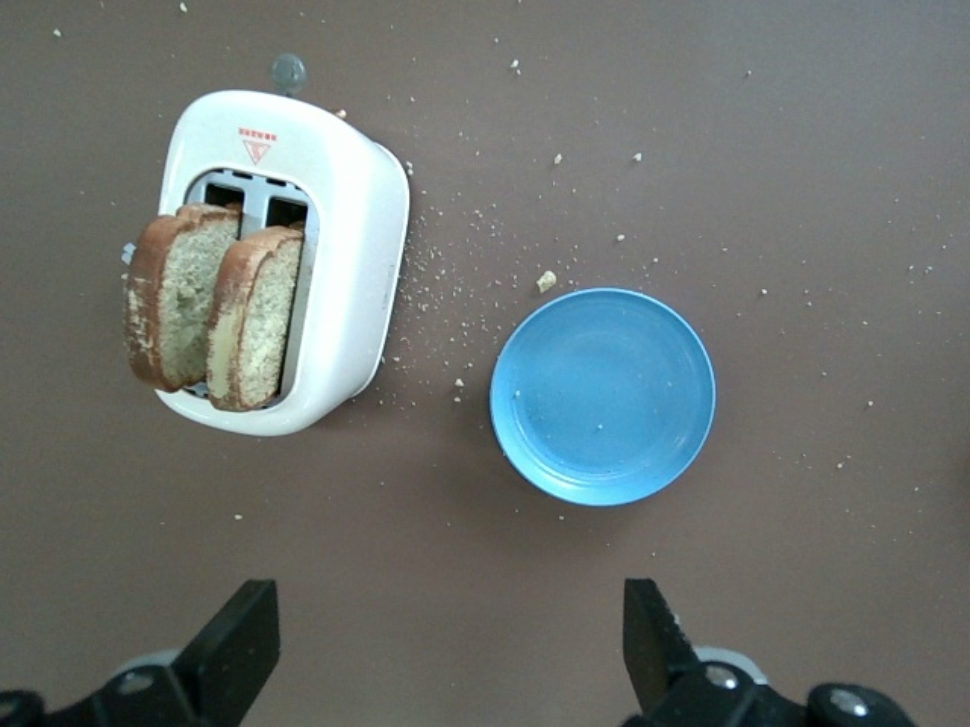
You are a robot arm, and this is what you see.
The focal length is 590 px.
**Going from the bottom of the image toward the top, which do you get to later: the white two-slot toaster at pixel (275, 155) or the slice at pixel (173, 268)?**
the white two-slot toaster

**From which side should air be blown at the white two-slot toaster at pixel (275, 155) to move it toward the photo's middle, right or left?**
left

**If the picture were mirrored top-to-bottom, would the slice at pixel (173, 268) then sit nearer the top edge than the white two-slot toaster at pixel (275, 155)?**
yes

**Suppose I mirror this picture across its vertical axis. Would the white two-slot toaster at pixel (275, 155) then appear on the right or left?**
right

